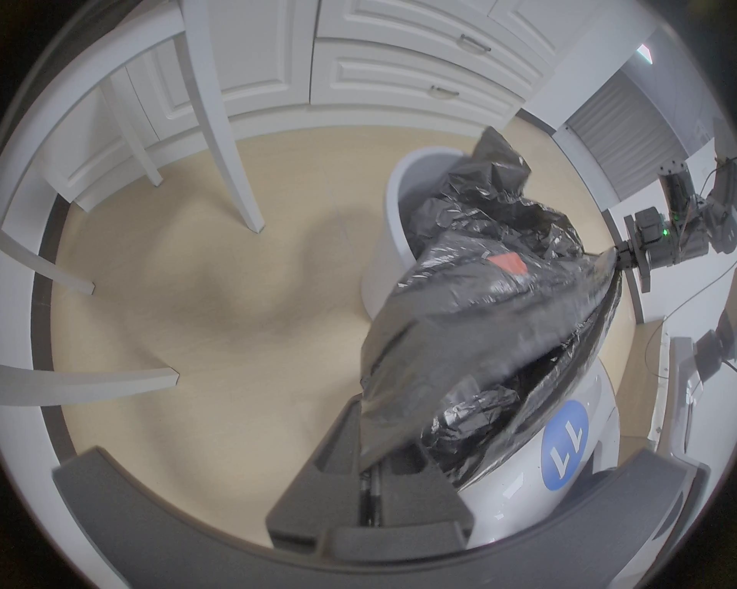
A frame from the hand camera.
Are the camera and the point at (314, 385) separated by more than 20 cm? Yes.
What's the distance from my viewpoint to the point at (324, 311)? Approx. 35.2 cm.
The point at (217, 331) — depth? Approx. 30.1 cm.
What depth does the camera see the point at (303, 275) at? Approx. 36.1 cm.
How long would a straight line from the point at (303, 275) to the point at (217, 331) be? Approx. 19.0 cm.
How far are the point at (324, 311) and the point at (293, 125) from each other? Approx. 53.2 cm.
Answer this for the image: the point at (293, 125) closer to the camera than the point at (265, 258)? No.
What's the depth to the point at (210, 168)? Approx. 36.7 cm.
